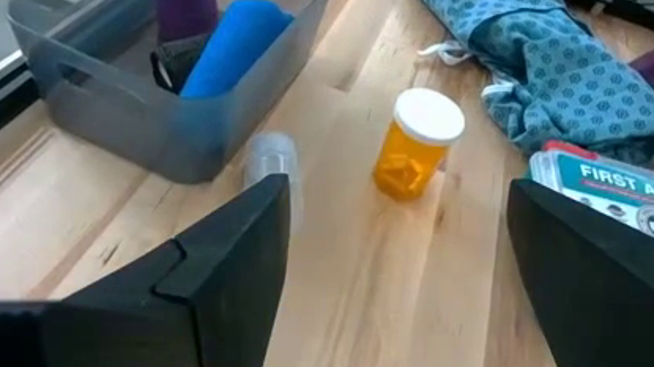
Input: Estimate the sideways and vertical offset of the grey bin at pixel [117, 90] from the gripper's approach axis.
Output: You'd move 13.8 centimeters to the left and 2.3 centimeters down.
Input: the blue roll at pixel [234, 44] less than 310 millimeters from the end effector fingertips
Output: yep
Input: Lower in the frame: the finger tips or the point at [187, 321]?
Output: The point at [187, 321] is lower in the frame.
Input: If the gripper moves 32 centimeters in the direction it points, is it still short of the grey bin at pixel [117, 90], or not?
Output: nope
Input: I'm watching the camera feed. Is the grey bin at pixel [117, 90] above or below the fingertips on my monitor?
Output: In the image, the grey bin at pixel [117, 90] is above the fingertips.
